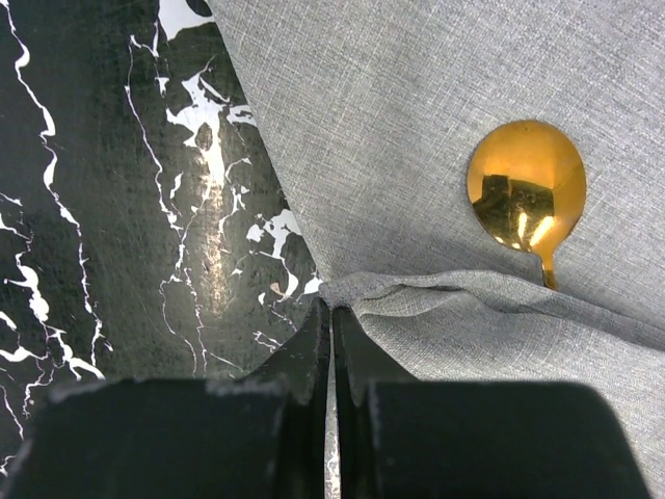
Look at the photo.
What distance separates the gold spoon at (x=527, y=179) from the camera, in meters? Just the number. 0.147
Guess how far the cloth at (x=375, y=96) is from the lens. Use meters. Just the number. 0.139
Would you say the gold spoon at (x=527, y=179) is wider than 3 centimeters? yes
